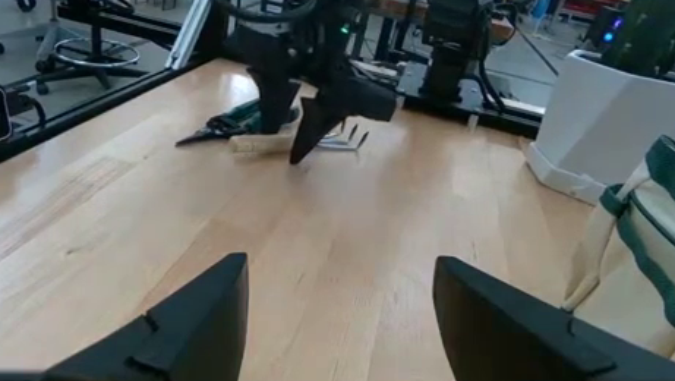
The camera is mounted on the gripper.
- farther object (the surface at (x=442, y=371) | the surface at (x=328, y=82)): The surface at (x=328, y=82).
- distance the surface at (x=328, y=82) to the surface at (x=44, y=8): 4075 millimetres.
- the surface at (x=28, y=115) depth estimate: 442 millimetres.
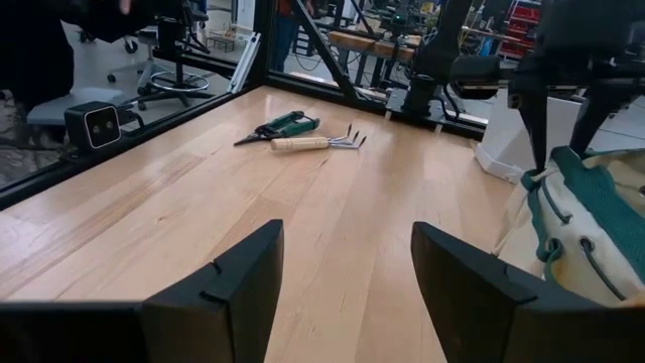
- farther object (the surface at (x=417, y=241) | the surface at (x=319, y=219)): The surface at (x=319, y=219).
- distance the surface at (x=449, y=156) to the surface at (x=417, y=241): 513 millimetres.
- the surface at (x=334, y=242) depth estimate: 328 millimetres.
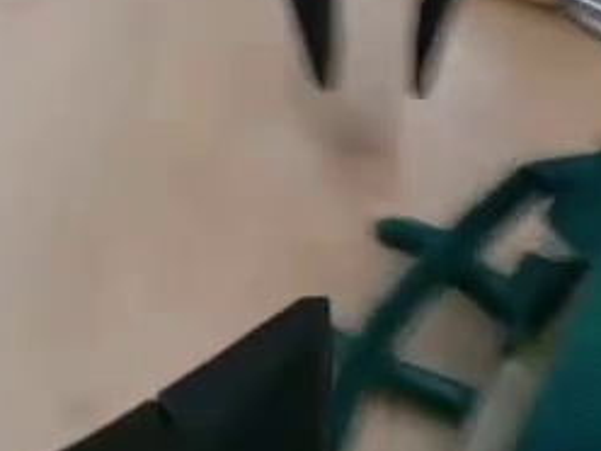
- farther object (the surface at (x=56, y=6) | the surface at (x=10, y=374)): The surface at (x=56, y=6).
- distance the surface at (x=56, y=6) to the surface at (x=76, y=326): 134 millimetres.
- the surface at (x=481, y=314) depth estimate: 249 millimetres.
